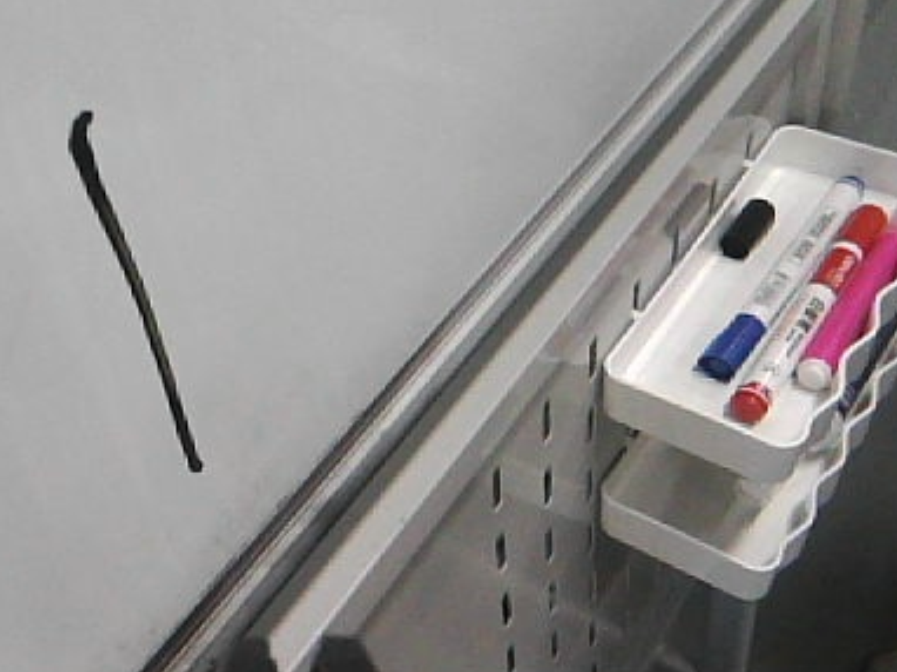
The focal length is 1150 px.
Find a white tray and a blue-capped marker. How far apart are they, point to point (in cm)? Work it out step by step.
White tray: pixel (658, 393), depth: about 49.0 cm
Blue-capped marker: pixel (731, 346), depth: about 51.0 cm
Offset in the image plane: about 4.3 cm
Depth offset = 51.0 - 49.0 = 2.0 cm
Total distance = sqrt(offset in the image plane^2 + depth offset^2) = sqrt(4.3^2 + 2.0^2) = 4.7 cm
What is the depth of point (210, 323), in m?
0.255
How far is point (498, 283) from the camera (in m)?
0.362
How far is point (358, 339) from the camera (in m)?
0.309
